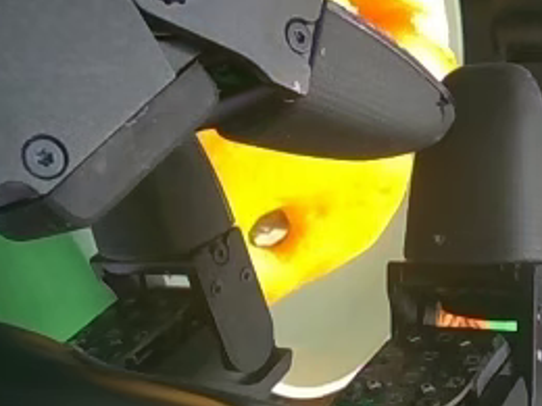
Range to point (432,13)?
Its depth is about 0.294m.

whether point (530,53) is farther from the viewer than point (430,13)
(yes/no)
Yes

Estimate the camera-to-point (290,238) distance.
The camera is 0.262m from point (290,238).

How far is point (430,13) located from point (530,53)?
They're about 0.080m apart.

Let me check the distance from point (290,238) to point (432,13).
Looks like 0.100m.

